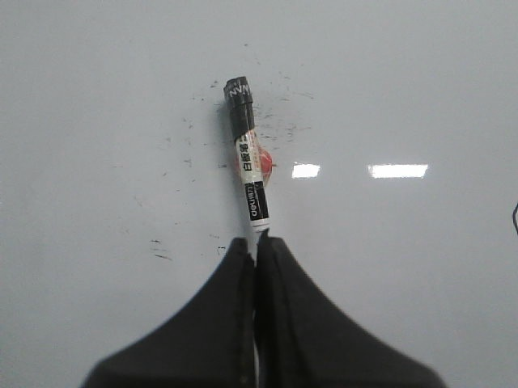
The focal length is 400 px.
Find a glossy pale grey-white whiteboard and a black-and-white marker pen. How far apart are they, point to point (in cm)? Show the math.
Glossy pale grey-white whiteboard: at (117, 162), depth ≈ 32.1 cm
Black-and-white marker pen: at (238, 96), depth ≈ 29.5 cm
Offset in the image plane ≈ 10.9 cm
Depth offset = 32.1 − 29.5 = 2.6 cm
Straight-line distance = √(offset in the image plane² + depth offset²) = √(10.9² + 2.6²) = 11.2 cm
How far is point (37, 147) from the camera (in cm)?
32.2
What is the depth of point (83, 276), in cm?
31.3
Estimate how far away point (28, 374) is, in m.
0.310
